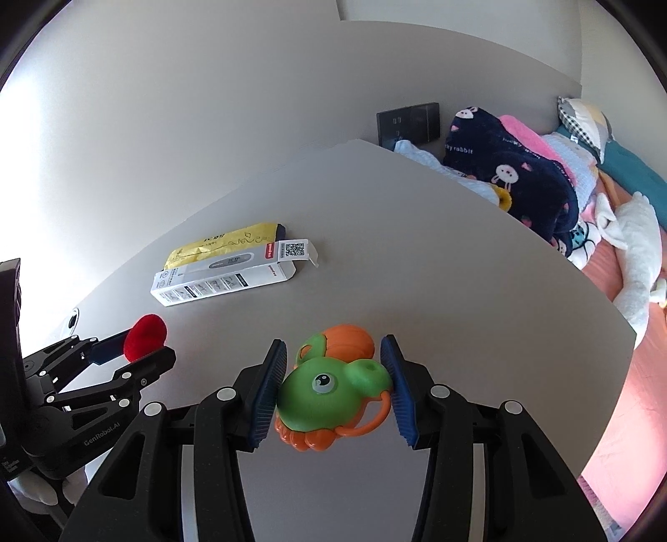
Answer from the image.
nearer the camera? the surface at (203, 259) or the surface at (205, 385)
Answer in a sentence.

Comparing the surface at (203, 259) and the surface at (205, 385), the smaller distance from the camera belongs to the surface at (205, 385).

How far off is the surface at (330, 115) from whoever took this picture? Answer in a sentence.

Seen from the camera, the surface at (330, 115) lies at a depth of 0.340 m.

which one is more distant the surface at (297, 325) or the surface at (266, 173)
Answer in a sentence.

Seen from the camera, of the surface at (297, 325) and the surface at (266, 173) the further one is the surface at (266, 173).

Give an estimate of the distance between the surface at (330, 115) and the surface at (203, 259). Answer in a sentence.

The 3D distance between the surface at (330, 115) and the surface at (203, 259) comes to 0.290 m.

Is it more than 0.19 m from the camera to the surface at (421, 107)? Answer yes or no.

Yes

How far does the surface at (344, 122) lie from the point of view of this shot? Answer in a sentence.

The camera sees the surface at (344, 122) at a depth of 0.360 m.

